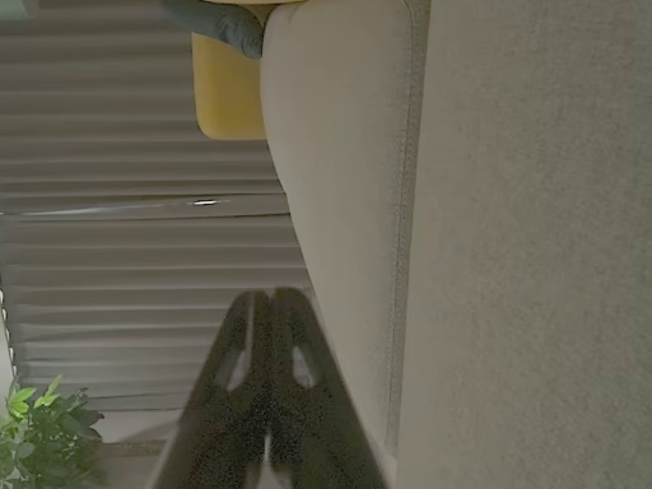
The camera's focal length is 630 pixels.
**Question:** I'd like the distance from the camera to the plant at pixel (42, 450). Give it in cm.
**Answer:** It's roughly 334.7 cm from the lens.

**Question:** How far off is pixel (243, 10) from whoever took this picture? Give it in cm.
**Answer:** Looks like 233.7 cm.

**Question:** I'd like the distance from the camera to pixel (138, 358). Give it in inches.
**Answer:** I'd estimate 169.2 in.

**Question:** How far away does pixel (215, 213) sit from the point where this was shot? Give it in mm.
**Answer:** It's 4020 mm away.

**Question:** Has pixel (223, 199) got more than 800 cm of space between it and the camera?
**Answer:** No.

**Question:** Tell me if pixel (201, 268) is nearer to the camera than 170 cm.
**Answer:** No.

